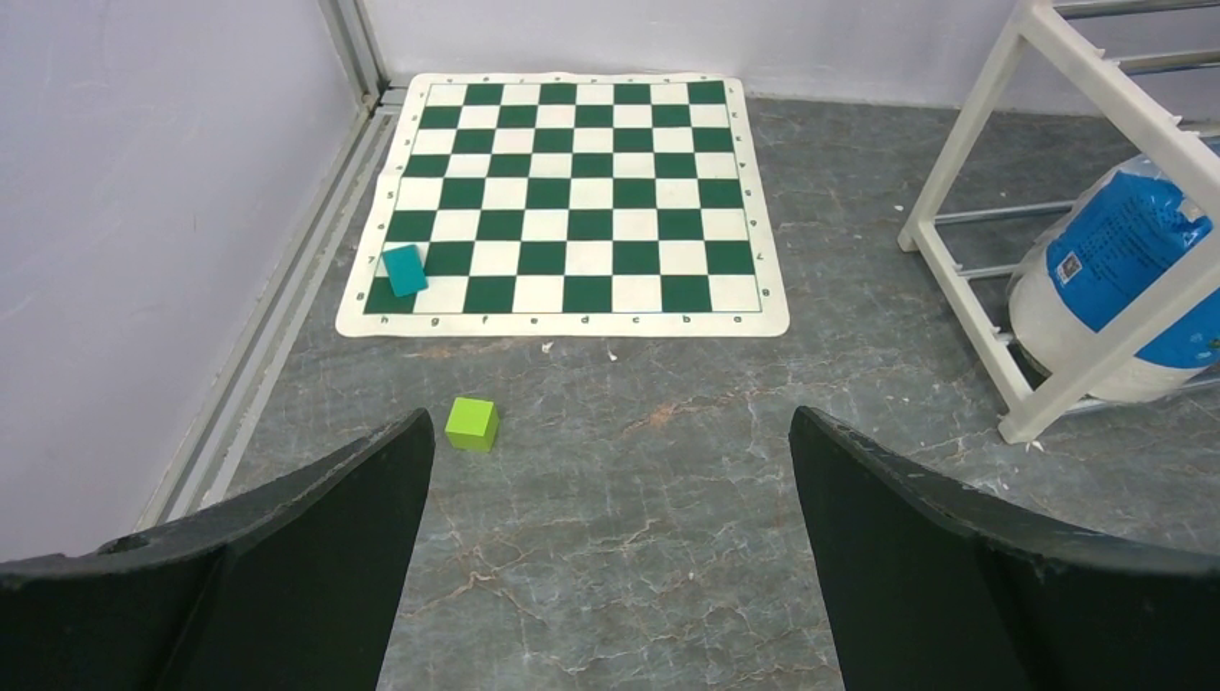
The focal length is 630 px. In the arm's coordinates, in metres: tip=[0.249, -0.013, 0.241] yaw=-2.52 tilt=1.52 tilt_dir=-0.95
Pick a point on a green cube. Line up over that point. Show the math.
Green cube: at (472, 425)
Going straight down, the gripper lands at: (618, 637)
Error right in the picture ≈ -0.090 m
Error up in the picture ≈ 0.117 m
Picture right, in the arm's axes = (cos(yaw), sin(yaw)) = (cos(-2.52), sin(-2.52)) = (-0.813, -0.582)
Picture up, in the arm's axes = (-sin(yaw), cos(yaw)) = (0.582, -0.813)
Move = error right · picture right + error up · picture up = -0.090 · (-0.813, -0.582) + 0.117 · (0.582, -0.813) = (0.141, -0.043) m
New position = tip + move = (0.249, -0.013) + (0.141, -0.043) = (0.390, -0.056) m
Distance to move = √(0.141² + (-0.043)²) = 0.147 m
Lined up to begin with (within 0.02 m)? 0.147 ≥ 0.02, so no
